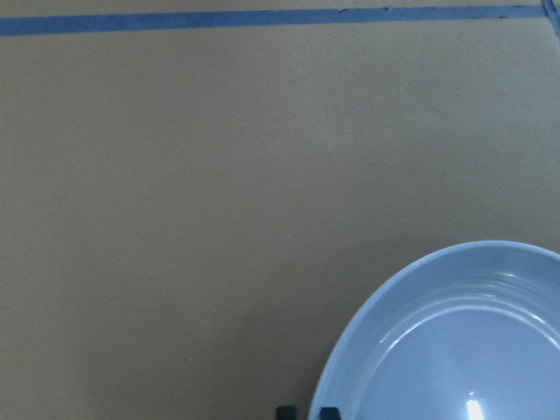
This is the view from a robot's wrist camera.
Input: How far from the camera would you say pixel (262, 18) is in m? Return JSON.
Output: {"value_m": 0.218}
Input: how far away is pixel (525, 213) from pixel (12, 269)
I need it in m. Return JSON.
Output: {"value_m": 0.252}
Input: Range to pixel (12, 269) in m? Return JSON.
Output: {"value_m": 0.158}
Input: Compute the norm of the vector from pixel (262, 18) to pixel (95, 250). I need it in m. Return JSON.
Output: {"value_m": 0.146}
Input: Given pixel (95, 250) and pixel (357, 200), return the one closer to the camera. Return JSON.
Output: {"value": "pixel (95, 250)"}
